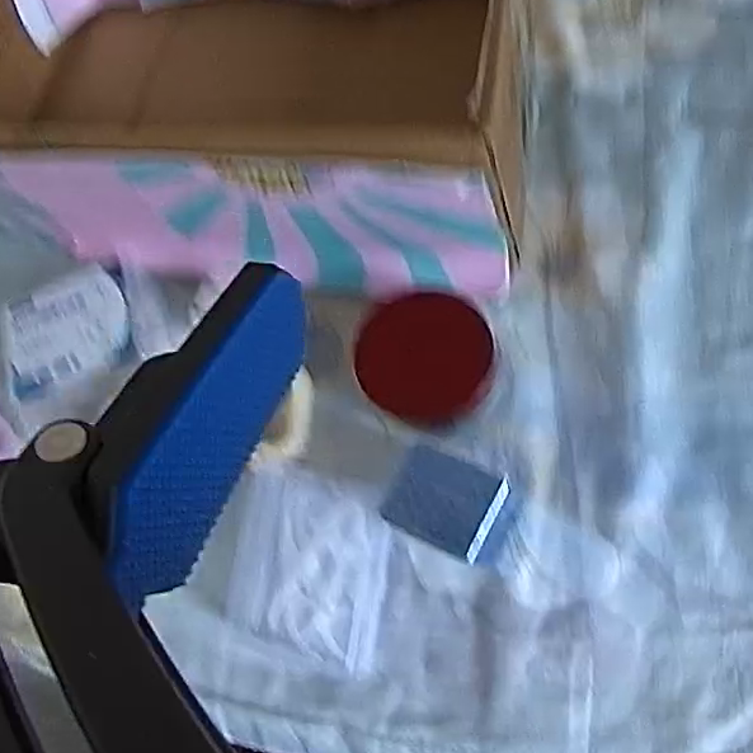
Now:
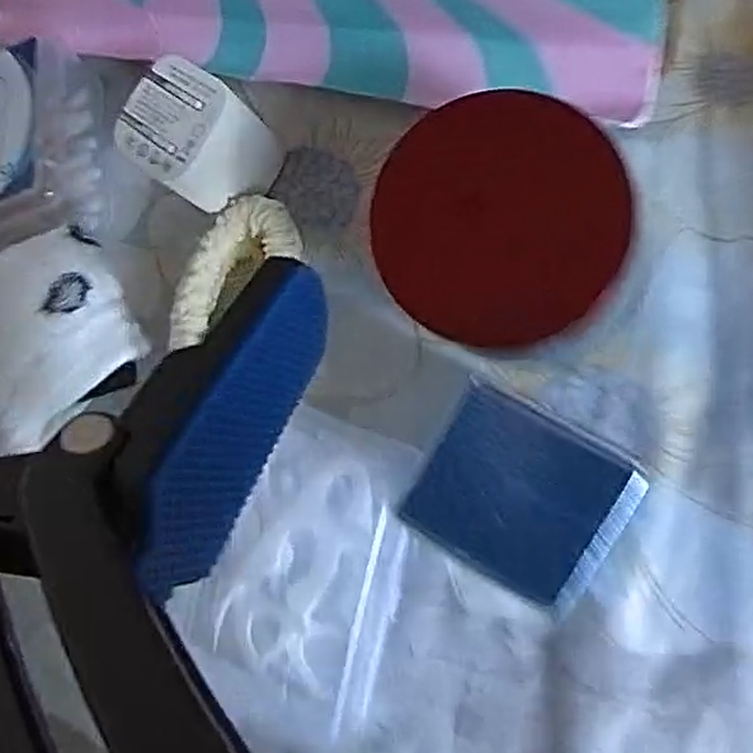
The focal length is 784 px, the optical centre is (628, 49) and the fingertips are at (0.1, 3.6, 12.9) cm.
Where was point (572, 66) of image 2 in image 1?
[459, 268]
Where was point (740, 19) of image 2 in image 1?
[564, 229]
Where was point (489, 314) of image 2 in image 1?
[420, 404]
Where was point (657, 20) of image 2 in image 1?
[504, 243]
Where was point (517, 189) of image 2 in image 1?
[430, 341]
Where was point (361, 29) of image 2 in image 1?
[336, 255]
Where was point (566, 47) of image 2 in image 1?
[455, 258]
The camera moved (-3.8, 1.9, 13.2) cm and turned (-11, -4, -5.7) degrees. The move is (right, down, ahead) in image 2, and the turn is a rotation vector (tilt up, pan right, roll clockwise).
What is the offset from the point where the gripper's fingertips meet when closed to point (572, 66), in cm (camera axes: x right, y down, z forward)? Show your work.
Same point in image 1: (459, 268)
Lens distortion: too large to triangulate
Estimated depth: about 18.4 cm
Right of the camera = (x - centre x) * depth / focal length = (572 - 628) * 18.4 / 784 = -1.3 cm
Down from the camera = (y - centre y) * depth / focal length = (66 - 49) * 18.4 / 784 = 0.4 cm
Offset = (right, down, depth) - fingertips = (-1.3, 0.4, 18.4) - (0.1, 3.6, 12.9) = (-1.4, -3.2, 5.5) cm
If I closed now, would that point be between the fingertips? no
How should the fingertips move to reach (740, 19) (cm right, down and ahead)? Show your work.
Same point in image 1: (564, 229)
Lens distortion: small
Corrected for the turn = (564, 229) rotated by (11, 4, 5.7) degrees = (610, 71)
Disparity in x = 610 - 740 = -130 px
Pixels from centre = 610 - 628 = -18 px
Depth = (focal length * move right - pixels from centre * move ahead) / disparity = (784 * (-3.8) - (-18) * 13.2) / (-130) = (-2979.2 - (-237.6)) / (-130) = -2741.6 / (-130) = 21.1 cm
Right of the camera = (x - centre x) * depth / focal length = (740 - 628) * 21.1 / 784 = 3.0 cm
Down from the camera = (y - centre y) * depth / focal length = (19 - 49) * 21.1 / 784 = -0.8 cm
Offset = (right, down, depth) - fingertips = (3.0, -0.8, 21.1) - (0.1, 3.6, 12.9) = (2.9, -4.4, 8.2) cm
If I closed now, would that point be between the fingertips? no
